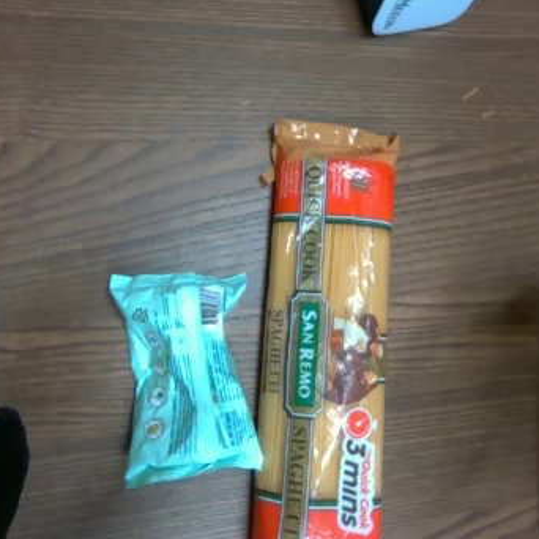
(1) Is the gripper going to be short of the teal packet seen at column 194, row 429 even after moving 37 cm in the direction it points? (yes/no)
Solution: no
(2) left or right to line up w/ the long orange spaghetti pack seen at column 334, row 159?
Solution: right
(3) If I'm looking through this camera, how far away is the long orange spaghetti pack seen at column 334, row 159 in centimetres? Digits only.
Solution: 35.3
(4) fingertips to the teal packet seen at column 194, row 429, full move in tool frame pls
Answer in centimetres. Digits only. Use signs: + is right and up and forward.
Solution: (-5.4, -15.6, 15.9)
